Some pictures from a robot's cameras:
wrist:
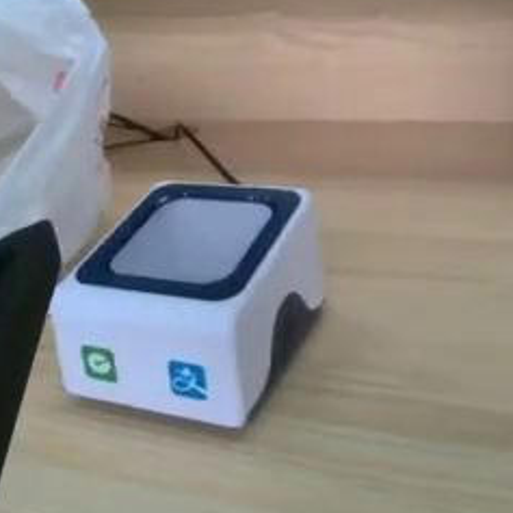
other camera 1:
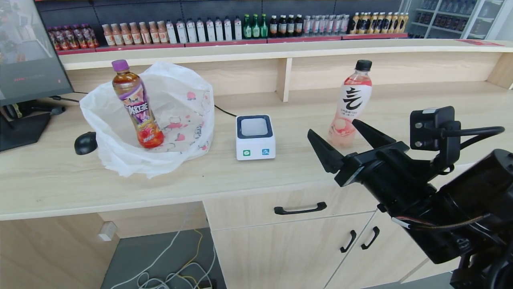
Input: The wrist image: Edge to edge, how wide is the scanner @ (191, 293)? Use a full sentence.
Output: The estimated width of the scanner @ (191, 293) is 11.9 centimetres.
